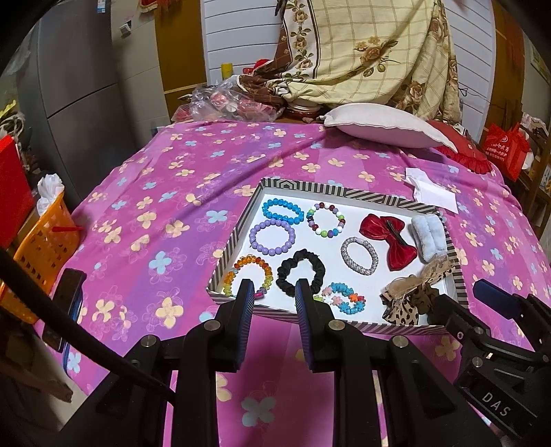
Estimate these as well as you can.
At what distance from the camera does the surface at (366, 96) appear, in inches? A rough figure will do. 27 inches.
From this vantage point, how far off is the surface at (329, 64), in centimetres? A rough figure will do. 73 centimetres.
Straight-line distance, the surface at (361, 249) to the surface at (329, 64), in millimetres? 918 millimetres.
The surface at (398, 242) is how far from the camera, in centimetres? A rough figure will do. 28 centimetres.
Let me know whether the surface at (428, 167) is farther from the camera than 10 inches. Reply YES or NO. YES.
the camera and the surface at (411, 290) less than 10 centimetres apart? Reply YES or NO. NO.
